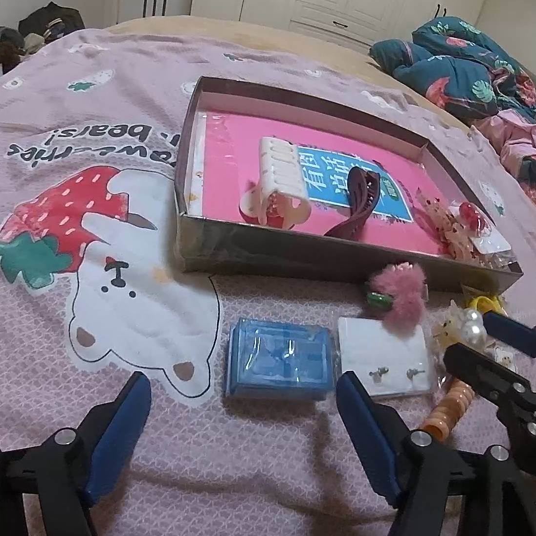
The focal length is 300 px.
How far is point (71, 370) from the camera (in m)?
0.112
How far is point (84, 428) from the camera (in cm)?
7.4
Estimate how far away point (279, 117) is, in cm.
28.4
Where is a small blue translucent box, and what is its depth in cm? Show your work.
Pixel: (276, 360)
Edge pixels: (279, 398), (283, 323)
Apparent span = √((283 − 279)² + (398 − 323)²) = 75 px
True span ≈ 3.1 cm
Distance from the camera = focal length × true span ÷ apparent span = 300 × 3.1 ÷ 75 = 12.4 cm
